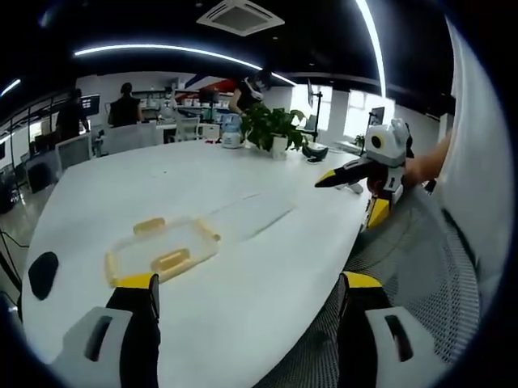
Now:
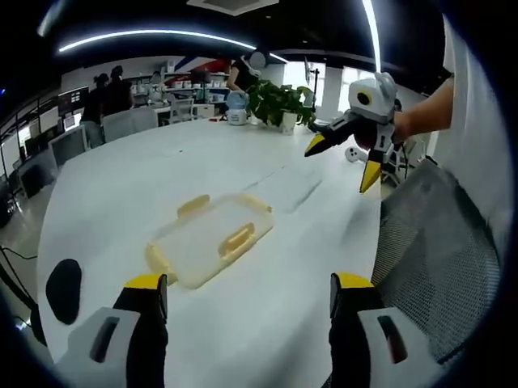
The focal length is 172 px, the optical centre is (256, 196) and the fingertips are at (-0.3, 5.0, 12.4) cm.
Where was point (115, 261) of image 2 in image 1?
[83, 260]
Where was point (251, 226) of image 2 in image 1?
[185, 252]
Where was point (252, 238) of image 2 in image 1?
[188, 262]
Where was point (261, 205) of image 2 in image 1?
[209, 233]
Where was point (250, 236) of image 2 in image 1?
[184, 260]
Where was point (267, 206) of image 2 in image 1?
[215, 234]
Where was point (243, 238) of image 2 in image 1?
[175, 261]
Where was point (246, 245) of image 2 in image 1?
[180, 267]
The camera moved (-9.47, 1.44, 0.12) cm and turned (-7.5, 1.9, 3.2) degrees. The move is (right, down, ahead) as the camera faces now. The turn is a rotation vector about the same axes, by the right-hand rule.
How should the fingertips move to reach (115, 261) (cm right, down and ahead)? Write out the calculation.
Same point in image 1: (83, 260)
Lens distortion: too large to triangulate
Depth by eye ≈ 16.6 cm
Right of the camera ≈ -19.7 cm
Down from the camera ≈ 9.1 cm
Offset = (right, down, depth) − fingertips = (-19.7, 9.1, 16.6) − (-0.3, 5.0, 12.4) = (-19.4, 4.1, 4.2) cm
Between the fingers? no
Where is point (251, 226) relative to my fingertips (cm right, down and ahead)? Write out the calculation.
Same point in image 1: (185, 252)
Lens distortion: too large to triangulate
Depth by eye ≈ 22.1 cm
Right of the camera = (x − centre x) × depth / focal length = (251 − 256) × 22.1 / 172 = -0.6 cm
Down from the camera = (y − centre y) × depth / focal length = (226 − 196) × 22.1 / 172 = 3.9 cm
Offset = (right, down, depth) − fingertips = (-0.6, 3.9, 22.1) − (-0.3, 5.0, 12.4) = (-0.3, -1.1, 9.7) cm
Between the fingers? no
